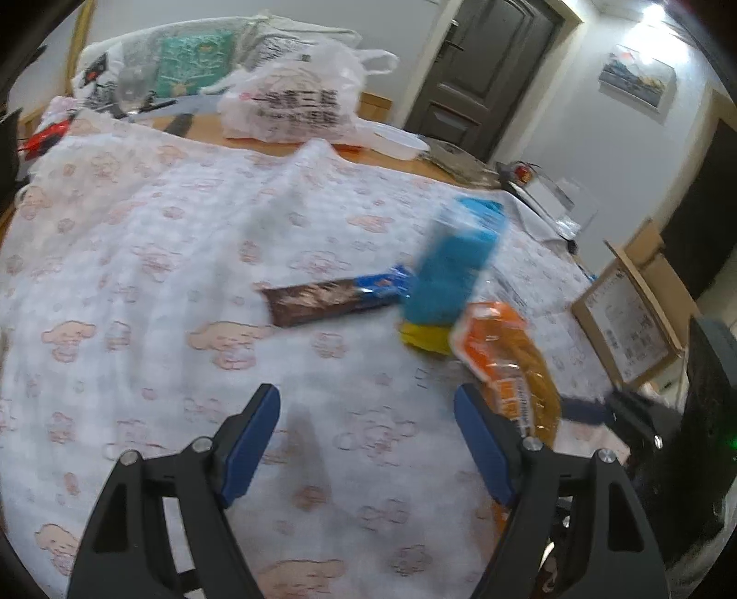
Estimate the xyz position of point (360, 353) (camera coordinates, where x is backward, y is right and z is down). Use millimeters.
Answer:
(-172, -5, 25)

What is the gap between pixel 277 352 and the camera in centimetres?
15.2

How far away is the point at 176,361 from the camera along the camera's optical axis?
0.121m

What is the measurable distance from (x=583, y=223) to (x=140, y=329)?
6.905ft

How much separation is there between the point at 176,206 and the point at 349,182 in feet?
0.682

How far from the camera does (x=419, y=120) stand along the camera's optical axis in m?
1.703

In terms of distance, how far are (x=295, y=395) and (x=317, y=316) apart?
51mm

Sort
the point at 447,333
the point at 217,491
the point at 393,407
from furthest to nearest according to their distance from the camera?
1. the point at 447,333
2. the point at 393,407
3. the point at 217,491

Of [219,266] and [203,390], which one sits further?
[219,266]

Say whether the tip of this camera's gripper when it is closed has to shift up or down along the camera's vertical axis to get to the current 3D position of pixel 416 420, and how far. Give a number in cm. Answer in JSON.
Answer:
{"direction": "down", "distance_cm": 2.8}

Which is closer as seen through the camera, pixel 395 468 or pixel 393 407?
pixel 395 468

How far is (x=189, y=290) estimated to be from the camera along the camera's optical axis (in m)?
0.146

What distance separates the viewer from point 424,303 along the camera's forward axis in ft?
0.555

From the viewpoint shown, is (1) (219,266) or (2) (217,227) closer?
(1) (219,266)

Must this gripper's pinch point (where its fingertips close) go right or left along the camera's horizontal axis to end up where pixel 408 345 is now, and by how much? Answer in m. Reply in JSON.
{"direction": "right", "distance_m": 0.028}

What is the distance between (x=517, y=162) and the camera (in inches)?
69.56

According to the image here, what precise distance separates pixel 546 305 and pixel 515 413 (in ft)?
0.712

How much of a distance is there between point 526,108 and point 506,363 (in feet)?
7.996

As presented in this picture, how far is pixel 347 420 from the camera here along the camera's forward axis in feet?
0.459

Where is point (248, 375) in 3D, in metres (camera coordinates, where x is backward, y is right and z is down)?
(-0.137, -0.063, 0.033)

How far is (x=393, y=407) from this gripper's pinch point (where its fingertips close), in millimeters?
34

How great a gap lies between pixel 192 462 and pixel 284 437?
0.207ft

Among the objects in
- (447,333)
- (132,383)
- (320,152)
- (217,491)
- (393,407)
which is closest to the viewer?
(217,491)

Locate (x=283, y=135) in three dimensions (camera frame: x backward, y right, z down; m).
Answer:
(-0.331, -0.119, -0.249)

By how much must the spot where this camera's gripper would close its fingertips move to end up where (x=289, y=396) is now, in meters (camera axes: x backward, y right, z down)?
(-0.007, -0.041, 0.009)

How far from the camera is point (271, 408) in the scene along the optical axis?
106mm

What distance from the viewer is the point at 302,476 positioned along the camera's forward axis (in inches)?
4.44
